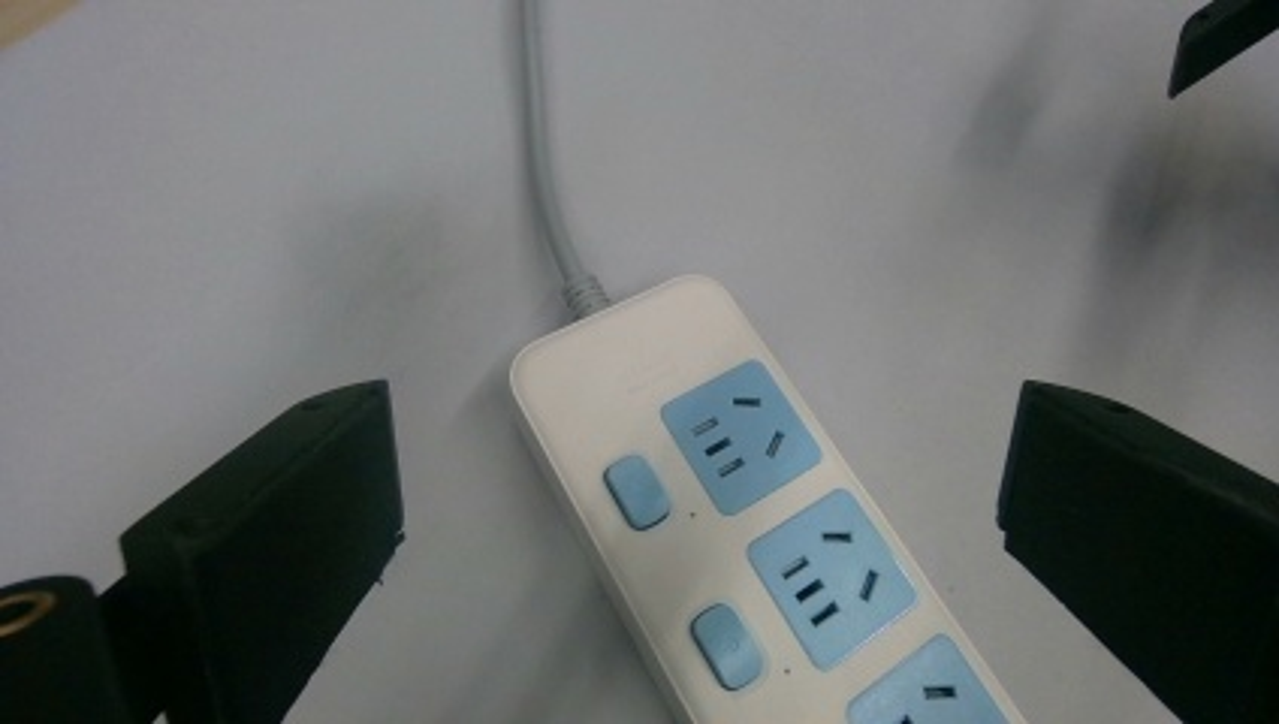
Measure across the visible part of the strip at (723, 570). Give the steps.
Actual size ~ 7.0 cm
Endpoints: (635, 632), (855, 479)
Size in pixels = sqrt((855 - 635)**2 + (632 - 479)**2) = 268 px
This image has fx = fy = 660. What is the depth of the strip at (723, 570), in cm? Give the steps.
Distance = focal length * actual size / size in pixels = 660 * 7.0 / 268 = 17.2 cm
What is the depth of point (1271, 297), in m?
0.26
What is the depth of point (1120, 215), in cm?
26.6
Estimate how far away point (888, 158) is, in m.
0.26
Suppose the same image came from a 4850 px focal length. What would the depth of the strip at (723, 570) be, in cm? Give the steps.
Distance = focal length * actual size / size in pixels = 4850 * 7.0 / 268 = 126.7 cm
